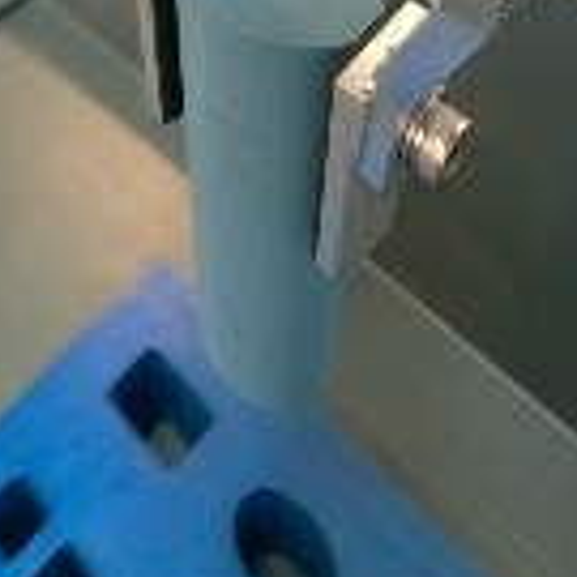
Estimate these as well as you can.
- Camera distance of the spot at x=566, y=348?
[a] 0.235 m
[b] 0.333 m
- b
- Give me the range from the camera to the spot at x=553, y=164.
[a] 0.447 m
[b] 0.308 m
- b
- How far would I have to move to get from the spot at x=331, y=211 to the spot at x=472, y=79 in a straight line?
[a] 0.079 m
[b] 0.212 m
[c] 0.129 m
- b
